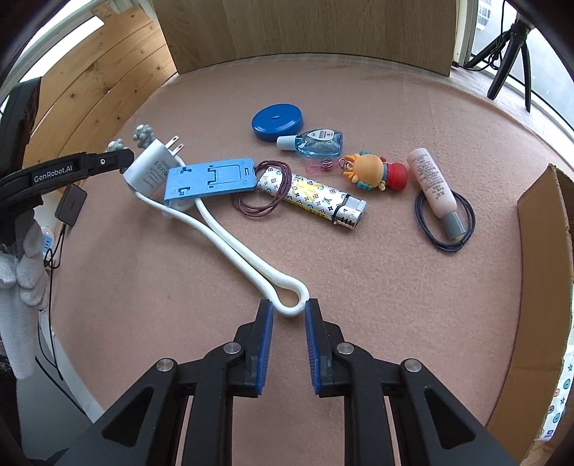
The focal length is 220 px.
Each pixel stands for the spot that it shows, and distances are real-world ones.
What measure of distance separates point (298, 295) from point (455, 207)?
124mm

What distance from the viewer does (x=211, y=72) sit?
0.30 metres

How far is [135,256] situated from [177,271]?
0.207 ft

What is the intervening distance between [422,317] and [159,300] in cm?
19.7

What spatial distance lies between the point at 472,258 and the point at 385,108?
16.9 cm

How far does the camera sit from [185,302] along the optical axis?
0.506 ft

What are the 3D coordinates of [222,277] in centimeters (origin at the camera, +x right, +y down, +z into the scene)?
(-4.7, 2.0, 15.5)

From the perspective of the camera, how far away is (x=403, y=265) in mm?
132

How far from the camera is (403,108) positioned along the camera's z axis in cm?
17.7

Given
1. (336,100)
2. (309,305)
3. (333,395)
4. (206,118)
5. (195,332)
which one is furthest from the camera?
(206,118)

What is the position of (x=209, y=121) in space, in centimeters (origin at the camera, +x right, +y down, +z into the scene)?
(-9.6, -15.6, 22.6)

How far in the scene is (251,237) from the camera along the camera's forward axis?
160 mm

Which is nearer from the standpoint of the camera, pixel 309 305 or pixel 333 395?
pixel 333 395

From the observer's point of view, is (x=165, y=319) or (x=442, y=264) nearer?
(x=442, y=264)

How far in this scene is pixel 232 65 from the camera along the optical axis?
291 millimetres

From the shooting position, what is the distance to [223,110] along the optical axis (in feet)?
0.75

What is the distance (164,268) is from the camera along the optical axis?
0.17m

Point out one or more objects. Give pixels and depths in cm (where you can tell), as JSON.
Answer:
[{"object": "white massager", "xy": [229, 244], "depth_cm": 15.2}, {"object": "cardboard box", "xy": [538, 272]}]
